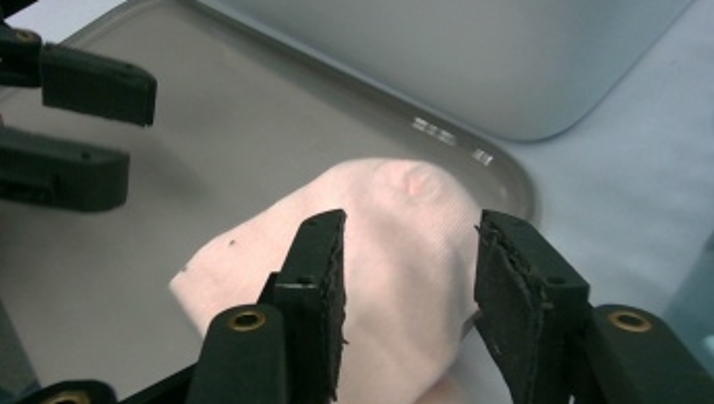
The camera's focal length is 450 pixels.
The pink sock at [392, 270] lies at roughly 4.0 in from the camera.
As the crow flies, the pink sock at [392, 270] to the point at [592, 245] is 3.4 in.
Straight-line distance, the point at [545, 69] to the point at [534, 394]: 4.3 in.
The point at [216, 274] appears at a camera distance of 4.7 in.
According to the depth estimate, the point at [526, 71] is 5.7 in from the camera.
